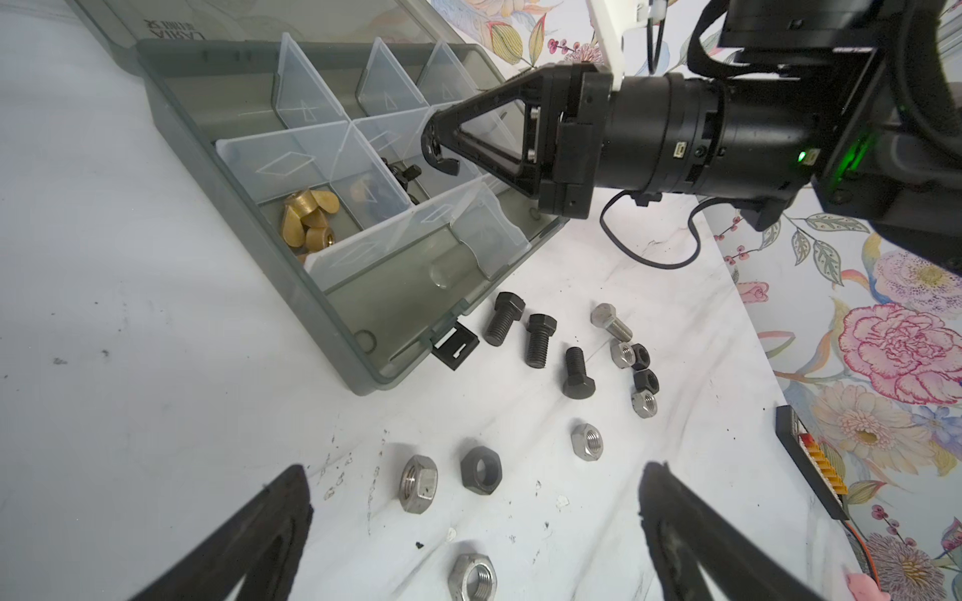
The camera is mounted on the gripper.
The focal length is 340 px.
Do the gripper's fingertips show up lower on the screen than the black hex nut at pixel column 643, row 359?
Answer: Yes.
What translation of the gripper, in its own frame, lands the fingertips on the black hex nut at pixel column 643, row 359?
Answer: 7.4 inches to the right, 5.6 inches down, 9.4 inches forward.
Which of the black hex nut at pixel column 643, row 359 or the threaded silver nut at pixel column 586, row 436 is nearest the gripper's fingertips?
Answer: The threaded silver nut.
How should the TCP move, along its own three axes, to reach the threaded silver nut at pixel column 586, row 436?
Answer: 3.6 inches to the right, 5.3 inches down, 5.2 inches forward.
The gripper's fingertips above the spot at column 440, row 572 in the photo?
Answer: Yes.
